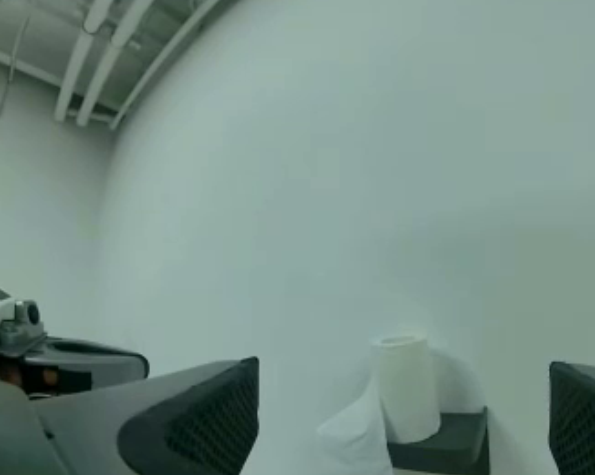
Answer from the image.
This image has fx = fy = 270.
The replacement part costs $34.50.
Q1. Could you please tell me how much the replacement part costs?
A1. It costs $34.50.

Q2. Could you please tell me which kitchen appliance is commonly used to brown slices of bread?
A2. A toaster.

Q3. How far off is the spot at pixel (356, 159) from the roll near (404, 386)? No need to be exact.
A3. around 32 centimetres

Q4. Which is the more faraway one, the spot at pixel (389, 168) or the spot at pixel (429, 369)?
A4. the spot at pixel (389, 168)

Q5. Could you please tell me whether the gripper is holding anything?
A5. The gripper is open and does not appear to be holding anything.

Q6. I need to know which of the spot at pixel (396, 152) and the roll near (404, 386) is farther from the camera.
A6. the spot at pixel (396, 152)

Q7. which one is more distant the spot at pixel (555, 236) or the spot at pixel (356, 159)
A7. the spot at pixel (356, 159)

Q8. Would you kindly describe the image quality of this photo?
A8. The image is somewhat soft and hazy, with a slight greenish tint.

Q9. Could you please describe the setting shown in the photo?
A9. It is an indoor space with plain pale walls and pipes running along the ceiling.

